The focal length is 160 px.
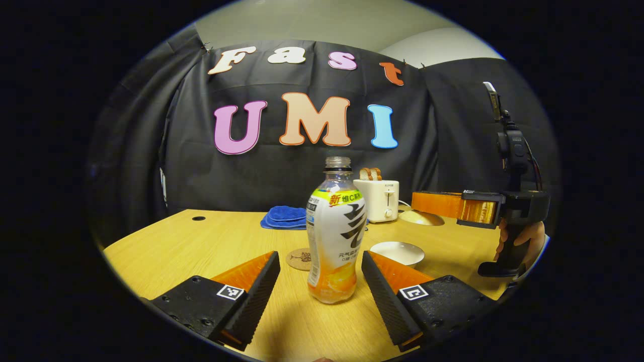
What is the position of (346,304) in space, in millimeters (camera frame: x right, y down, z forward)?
(32, 170, 145)

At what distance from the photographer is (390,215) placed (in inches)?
19.05

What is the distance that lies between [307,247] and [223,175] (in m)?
0.534

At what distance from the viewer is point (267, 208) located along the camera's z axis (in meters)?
0.683

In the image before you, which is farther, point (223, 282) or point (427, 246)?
point (427, 246)

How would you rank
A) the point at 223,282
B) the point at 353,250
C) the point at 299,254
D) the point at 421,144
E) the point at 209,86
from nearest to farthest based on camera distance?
1. the point at 223,282
2. the point at 353,250
3. the point at 299,254
4. the point at 209,86
5. the point at 421,144

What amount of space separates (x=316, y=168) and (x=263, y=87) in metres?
0.544

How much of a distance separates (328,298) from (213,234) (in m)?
0.354

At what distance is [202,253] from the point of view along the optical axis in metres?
0.233

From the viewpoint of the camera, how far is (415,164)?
0.783m

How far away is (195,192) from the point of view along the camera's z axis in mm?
579

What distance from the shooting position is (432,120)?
75.9 centimetres

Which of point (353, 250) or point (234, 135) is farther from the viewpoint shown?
point (234, 135)

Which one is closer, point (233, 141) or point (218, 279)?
point (218, 279)

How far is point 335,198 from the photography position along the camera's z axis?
0.130m

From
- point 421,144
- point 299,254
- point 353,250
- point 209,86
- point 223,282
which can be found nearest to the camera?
point 223,282

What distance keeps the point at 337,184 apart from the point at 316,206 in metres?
0.028

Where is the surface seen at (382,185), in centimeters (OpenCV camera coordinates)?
(19.4, 0.6, 48.3)

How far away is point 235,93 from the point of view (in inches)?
23.45

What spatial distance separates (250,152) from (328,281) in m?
0.656

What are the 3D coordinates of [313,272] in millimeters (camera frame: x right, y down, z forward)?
(-8, 109, 151)

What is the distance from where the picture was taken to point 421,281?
0.248 ft

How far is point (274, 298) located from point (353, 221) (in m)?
0.162
